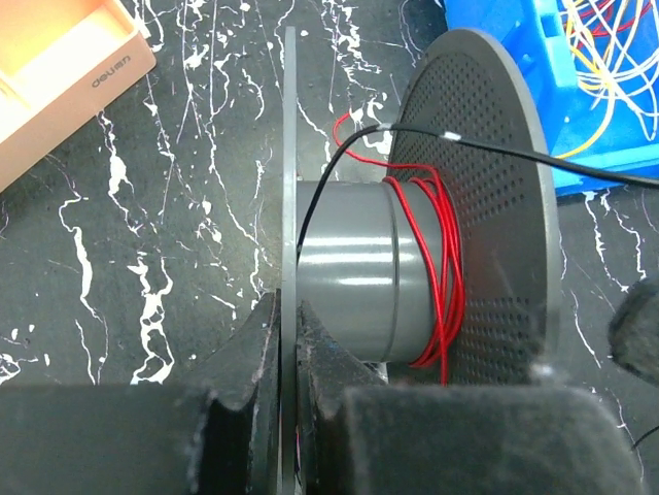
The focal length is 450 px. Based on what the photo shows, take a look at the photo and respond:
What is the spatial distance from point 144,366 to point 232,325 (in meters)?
0.064

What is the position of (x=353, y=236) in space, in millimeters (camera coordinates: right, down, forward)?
(8, -4, 162)

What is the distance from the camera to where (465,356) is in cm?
14.7

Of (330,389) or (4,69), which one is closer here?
(330,389)

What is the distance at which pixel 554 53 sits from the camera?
213 mm

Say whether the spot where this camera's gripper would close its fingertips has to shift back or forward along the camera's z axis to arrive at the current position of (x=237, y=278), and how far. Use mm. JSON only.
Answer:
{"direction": "forward", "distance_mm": 149}

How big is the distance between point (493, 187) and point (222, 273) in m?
0.207

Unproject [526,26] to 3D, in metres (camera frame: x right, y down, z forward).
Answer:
(0.095, -0.107, 0.223)

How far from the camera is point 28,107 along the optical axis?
27.1cm

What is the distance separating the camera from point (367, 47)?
32.9cm

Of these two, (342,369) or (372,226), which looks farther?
(372,226)

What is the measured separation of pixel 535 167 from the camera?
0.372 ft

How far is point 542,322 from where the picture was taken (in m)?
0.109

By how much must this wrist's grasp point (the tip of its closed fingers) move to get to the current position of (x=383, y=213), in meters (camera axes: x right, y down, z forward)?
(0.034, -0.032, 0.020)

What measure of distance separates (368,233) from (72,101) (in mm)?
232

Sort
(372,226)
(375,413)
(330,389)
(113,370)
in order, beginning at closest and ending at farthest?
1. (375,413)
2. (330,389)
3. (372,226)
4. (113,370)

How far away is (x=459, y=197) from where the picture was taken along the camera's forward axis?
15.4cm

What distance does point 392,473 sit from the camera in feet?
0.097

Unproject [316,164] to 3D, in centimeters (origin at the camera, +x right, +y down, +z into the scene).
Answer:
(-1.0, -5.8, 31.3)

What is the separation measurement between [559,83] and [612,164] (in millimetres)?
86

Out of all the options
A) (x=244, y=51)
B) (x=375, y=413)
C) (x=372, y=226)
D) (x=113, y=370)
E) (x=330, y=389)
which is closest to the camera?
(x=375, y=413)

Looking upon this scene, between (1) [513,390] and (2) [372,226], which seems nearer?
(1) [513,390]

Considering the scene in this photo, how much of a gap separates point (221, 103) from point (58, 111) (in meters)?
0.107

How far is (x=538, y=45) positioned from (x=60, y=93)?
10.64 inches

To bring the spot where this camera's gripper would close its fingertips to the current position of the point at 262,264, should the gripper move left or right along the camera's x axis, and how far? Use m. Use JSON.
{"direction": "left", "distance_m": 0.032}

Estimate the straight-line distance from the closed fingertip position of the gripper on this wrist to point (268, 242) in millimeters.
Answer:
158

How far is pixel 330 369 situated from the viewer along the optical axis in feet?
0.282
